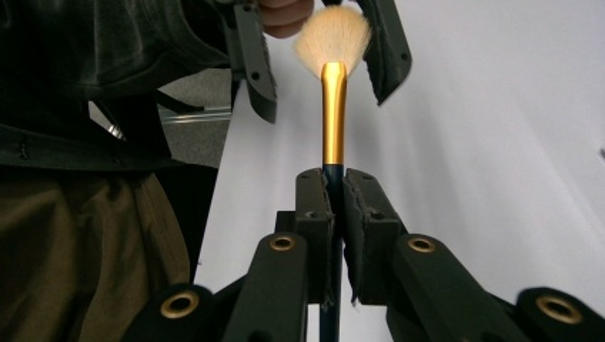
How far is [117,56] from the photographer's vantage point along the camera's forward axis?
303 mm

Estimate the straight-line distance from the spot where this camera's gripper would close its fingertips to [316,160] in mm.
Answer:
158

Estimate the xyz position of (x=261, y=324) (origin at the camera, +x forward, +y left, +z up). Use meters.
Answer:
(0.047, 0.006, -0.023)

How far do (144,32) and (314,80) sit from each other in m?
0.171

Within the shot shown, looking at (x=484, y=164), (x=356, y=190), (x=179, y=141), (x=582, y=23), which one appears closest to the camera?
(x=356, y=190)

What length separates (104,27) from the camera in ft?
0.942

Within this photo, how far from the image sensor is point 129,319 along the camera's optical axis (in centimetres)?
28.1

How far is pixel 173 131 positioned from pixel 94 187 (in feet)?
3.380

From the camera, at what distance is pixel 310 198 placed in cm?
8.0

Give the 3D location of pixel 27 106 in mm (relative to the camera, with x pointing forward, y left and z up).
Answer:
(324, 289, 68)

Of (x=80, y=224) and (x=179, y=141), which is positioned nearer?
(x=80, y=224)

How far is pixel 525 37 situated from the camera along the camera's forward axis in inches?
13.35

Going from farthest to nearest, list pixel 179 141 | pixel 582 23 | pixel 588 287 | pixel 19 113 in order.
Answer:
pixel 179 141, pixel 582 23, pixel 19 113, pixel 588 287

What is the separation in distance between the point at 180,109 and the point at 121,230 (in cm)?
114.4

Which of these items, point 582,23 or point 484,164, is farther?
point 582,23

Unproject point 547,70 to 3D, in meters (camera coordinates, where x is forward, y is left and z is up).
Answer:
(0.303, -0.241, 0.099)

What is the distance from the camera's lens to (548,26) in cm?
34.7

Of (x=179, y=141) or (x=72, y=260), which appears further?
(x=179, y=141)

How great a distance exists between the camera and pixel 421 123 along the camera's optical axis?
281mm

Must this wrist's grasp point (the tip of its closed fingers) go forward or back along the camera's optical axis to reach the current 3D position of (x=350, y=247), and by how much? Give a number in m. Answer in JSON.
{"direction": "back", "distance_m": 0.032}

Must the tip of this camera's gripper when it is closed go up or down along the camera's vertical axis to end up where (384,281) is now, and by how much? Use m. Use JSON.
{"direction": "down", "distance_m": 0.019}

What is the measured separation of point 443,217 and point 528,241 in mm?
53

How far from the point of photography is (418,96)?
0.995ft

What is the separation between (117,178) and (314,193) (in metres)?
0.372

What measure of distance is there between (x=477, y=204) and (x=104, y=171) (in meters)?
0.393

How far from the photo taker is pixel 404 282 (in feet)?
0.204

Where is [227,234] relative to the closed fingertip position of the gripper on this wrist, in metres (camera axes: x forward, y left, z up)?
(0.123, 0.065, -0.042)
